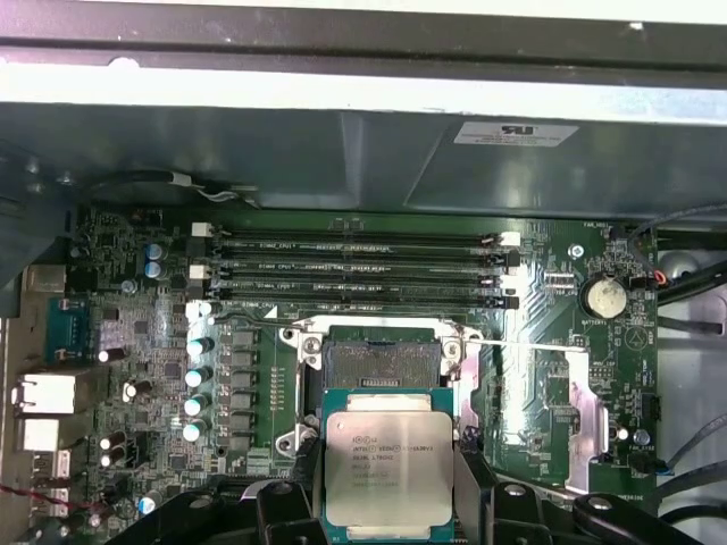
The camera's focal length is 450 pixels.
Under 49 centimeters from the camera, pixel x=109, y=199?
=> Yep
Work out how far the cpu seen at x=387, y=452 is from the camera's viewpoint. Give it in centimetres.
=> 15.0 centimeters
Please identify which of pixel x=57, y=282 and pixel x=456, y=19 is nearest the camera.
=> Pixel x=456, y=19
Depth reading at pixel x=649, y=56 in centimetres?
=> 8.3 centimeters
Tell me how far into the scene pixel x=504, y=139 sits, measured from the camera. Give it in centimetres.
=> 12.5 centimeters
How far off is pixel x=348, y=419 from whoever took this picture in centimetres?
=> 15.1 centimeters
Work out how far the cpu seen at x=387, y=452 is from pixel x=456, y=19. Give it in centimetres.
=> 12.6 centimeters
